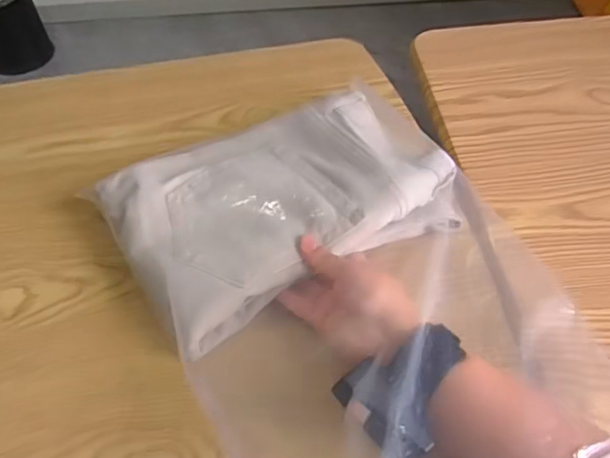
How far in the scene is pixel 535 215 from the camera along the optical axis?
54.0 centimetres

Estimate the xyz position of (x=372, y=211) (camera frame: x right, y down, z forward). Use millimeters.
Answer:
(57, -15, 469)

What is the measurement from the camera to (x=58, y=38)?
205.4 centimetres

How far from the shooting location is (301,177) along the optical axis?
1.642 ft

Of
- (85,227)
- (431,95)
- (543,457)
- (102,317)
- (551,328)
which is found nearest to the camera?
(543,457)

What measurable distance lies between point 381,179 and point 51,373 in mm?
322

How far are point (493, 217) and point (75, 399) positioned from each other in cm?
39.4

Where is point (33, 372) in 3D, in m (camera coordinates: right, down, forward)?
(-0.225, 0.119, 0.457)

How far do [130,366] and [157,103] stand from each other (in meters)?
0.327

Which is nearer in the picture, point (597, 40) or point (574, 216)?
point (574, 216)

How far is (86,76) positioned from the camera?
0.678m

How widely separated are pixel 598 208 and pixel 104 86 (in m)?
0.568

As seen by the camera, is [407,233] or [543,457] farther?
[407,233]

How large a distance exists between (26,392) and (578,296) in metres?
0.471

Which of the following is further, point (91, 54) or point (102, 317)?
point (91, 54)

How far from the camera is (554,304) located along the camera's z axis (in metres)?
0.444

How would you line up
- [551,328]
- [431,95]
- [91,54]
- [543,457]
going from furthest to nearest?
[91,54], [431,95], [551,328], [543,457]

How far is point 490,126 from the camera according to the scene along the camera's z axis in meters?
0.611

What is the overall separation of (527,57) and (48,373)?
626mm

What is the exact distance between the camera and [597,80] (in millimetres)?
647

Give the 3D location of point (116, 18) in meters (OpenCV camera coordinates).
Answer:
(-0.730, -0.814, 2.129)

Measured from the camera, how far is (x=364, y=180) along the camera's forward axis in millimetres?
483

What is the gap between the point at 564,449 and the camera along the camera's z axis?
324 millimetres
